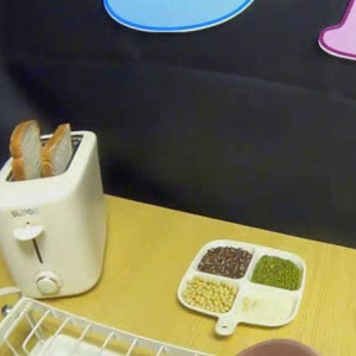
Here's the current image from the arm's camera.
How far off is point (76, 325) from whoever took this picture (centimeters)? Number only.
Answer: 43.4
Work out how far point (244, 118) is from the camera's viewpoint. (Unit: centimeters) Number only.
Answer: 60.4
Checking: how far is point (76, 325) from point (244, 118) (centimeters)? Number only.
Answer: 41.1
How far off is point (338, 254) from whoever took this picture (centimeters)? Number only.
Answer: 54.1
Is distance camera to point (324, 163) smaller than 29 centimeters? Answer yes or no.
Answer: no
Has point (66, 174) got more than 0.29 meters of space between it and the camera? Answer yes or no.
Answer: yes
